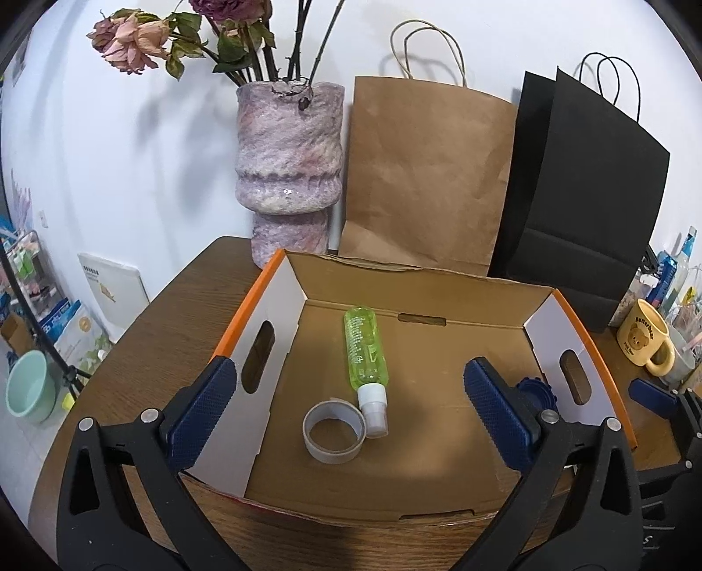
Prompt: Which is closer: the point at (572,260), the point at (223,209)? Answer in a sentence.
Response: Depth-wise, of the point at (572,260) and the point at (223,209), the nearer is the point at (572,260).

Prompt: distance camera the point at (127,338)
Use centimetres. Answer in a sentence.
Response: Relative to the camera, the point at (127,338) sits at a depth of 22.0 cm.

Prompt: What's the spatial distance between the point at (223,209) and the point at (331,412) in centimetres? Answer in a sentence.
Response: The point at (223,209) and the point at (331,412) are 37.8 cm apart.

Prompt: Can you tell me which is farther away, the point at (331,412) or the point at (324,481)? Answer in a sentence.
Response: Between the point at (331,412) and the point at (324,481), the greater distance from the camera belongs to the point at (331,412).

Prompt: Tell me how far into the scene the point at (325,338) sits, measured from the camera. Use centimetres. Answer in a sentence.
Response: From the viewpoint of this photo, the point at (325,338) is 26.1 cm away.

